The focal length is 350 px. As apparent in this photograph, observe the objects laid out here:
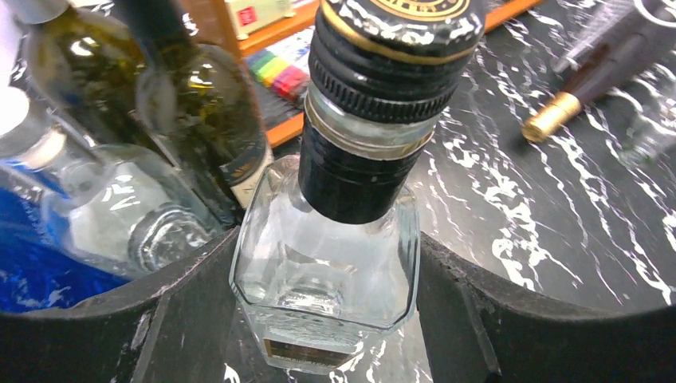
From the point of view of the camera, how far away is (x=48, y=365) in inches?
1.98

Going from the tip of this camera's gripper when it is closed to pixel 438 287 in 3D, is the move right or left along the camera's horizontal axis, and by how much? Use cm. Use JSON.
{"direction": "right", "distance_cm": 3.6}

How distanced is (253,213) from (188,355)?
48 mm

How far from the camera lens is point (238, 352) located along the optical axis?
325 mm

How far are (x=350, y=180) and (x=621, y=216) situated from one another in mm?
431

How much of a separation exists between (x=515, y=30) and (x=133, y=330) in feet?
1.974

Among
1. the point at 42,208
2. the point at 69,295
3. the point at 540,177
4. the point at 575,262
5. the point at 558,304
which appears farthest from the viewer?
the point at 540,177

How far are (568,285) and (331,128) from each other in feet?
1.241

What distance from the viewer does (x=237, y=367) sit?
31.9 centimetres

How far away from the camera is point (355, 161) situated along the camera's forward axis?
8.3 centimetres

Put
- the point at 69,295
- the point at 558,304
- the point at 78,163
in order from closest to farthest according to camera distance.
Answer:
the point at 558,304, the point at 78,163, the point at 69,295

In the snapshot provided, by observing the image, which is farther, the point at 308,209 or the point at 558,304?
the point at 308,209

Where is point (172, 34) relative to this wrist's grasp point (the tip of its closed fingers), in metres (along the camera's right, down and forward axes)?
(-0.083, -0.104, 0.035)

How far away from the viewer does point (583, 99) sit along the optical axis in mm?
394

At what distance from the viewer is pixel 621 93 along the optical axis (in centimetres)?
43.4

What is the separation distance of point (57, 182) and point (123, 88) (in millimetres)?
81

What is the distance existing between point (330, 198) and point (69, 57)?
0.220 meters

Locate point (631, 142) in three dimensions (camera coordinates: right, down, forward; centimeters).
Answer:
(33.3, -5.8, 37.7)

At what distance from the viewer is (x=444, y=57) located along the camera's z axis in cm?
6.2

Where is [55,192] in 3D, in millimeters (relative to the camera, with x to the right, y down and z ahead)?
(-170, -1, 209)

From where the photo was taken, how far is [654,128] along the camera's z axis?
0.370 metres

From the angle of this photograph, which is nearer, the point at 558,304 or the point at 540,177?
the point at 558,304

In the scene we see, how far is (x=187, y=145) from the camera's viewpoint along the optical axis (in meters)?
0.224

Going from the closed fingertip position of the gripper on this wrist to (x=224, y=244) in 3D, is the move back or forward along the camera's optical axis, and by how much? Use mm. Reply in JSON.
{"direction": "back", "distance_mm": 27}

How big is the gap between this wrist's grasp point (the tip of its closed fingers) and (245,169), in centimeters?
13.4

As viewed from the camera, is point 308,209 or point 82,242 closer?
point 308,209

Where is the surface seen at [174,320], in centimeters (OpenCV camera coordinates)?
(-3.8, 3.0, 8.2)
